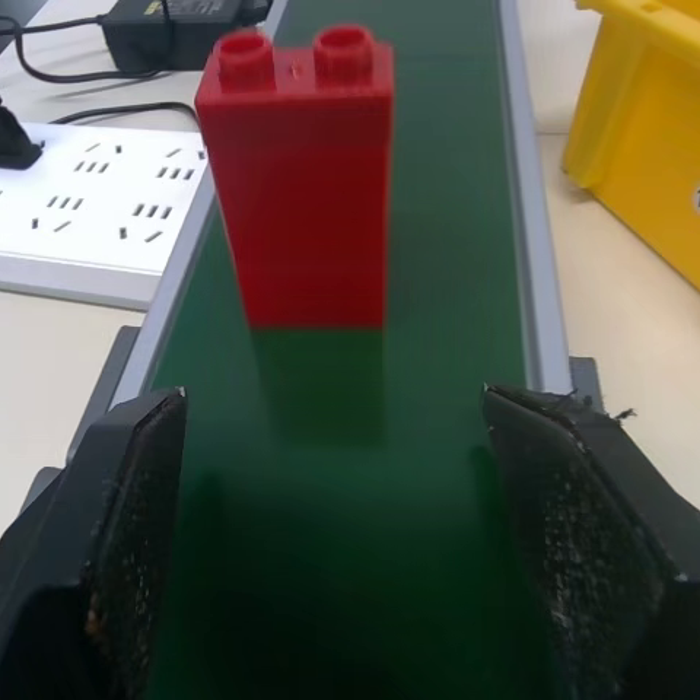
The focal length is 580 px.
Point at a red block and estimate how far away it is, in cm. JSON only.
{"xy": [296, 120], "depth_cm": 9.7}
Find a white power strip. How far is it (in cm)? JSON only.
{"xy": [82, 226], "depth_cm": 23.9}
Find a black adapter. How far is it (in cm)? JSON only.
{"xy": [145, 43], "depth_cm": 36.1}
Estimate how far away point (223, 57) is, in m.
0.095
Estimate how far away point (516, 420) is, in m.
0.090
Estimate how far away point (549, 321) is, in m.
0.123
